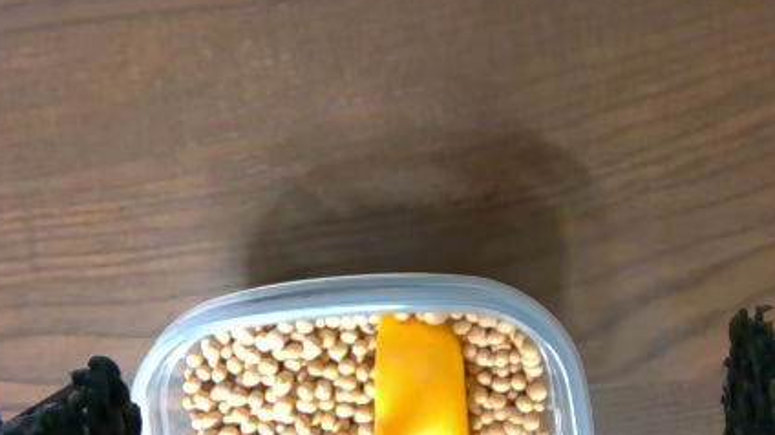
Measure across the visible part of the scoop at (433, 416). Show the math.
Physical size ≈ 3.2 cm
Opposite edges: (375, 415), (466, 418)
Size in pixels = sqrt((466 - 375)^2 + (418 - 415)^2) = 91 px
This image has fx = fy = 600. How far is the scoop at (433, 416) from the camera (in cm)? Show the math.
Distance = focal length * physical size / size in pixels = 600 * 3.2 / 91 = 21.1 cm
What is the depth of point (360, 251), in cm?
27.7
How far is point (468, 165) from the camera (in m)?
0.27
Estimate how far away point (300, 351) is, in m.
0.22
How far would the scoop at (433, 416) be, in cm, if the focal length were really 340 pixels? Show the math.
Distance = focal length * physical size / size in pixels = 340 * 3.2 / 91 = 12.0 cm
